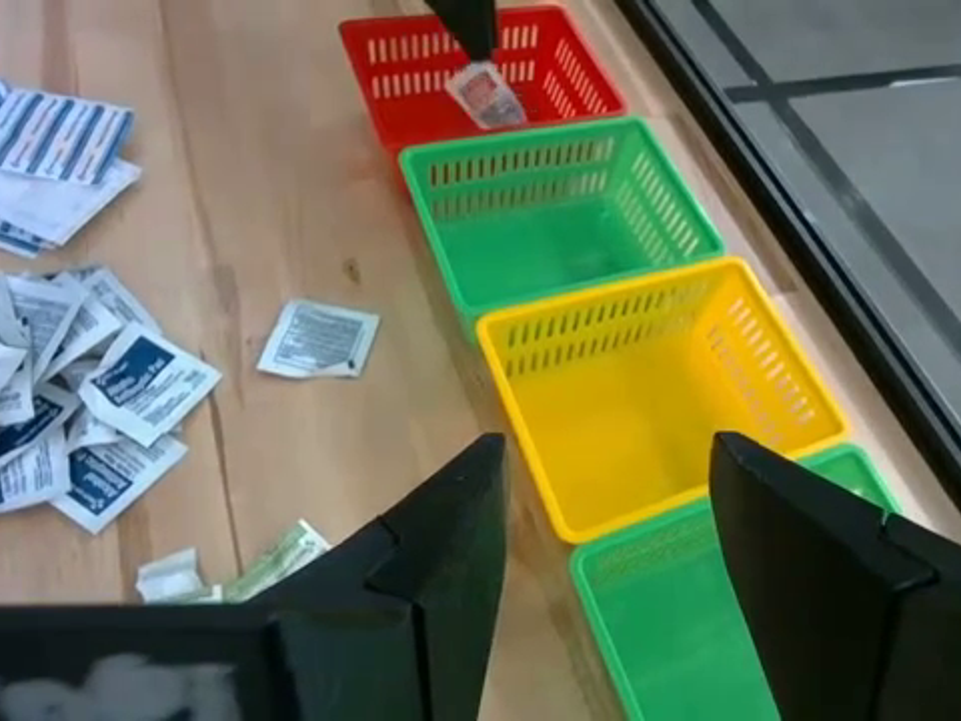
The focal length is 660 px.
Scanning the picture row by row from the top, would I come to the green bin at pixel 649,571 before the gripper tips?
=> no
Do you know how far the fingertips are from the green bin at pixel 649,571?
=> 22.1 centimetres
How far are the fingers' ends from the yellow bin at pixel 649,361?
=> 26.9 centimetres
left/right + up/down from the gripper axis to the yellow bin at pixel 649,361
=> 3.8 centimetres right, then 7.9 centimetres down
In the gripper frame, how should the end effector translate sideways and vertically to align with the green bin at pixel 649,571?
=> 3.0 centimetres right, then 15.0 centimetres down
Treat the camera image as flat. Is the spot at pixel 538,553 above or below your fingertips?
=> below
